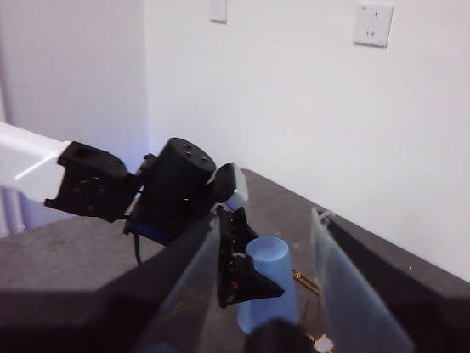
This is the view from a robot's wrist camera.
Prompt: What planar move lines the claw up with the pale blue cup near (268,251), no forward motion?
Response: left by 3 millimetres, down by 170 millimetres

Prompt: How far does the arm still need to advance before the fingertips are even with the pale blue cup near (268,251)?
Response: 214 millimetres

